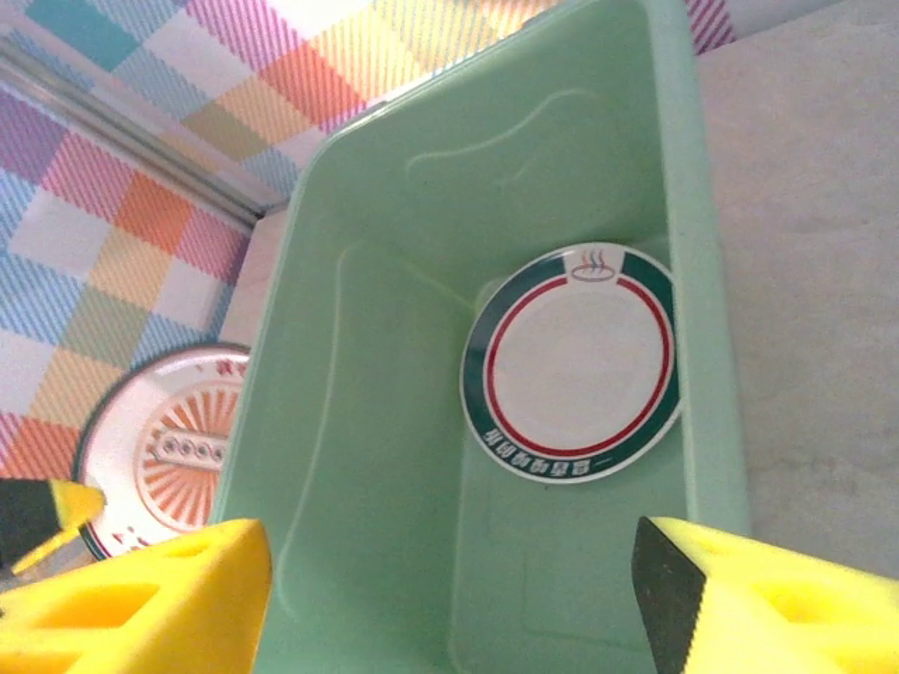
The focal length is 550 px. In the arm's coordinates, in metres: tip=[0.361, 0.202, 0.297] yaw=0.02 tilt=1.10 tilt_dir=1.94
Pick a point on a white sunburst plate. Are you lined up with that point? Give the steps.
White sunburst plate: pixel (155, 441)
Where the gripper would land if lowered vertically: (752, 623)
Error right in the image ≈ -0.359 m
Error up in the image ≈ 0.134 m
Image right, in the arm's axes = (cos(yaw), sin(yaw)) = (cos(0.02), sin(0.02)) = (1.000, 0.020)
Image up, in the arm's axes = (-sin(yaw), cos(yaw)) = (-0.020, 1.000)
Move = error right * image right + error up * image up = -0.359 * (1.000, 0.020) + 0.134 * (-0.020, 1.000) = (-0.362, 0.127) m
Target = tip + move = (0.361, 0.202) + (-0.362, 0.127) = (-0.001, 0.329) m
Length of the move = sqrt((-0.362)^2 + 0.127^2) = 0.384 m
Lined up (within 0.02 m)? 0.384 >= 0.02, so no
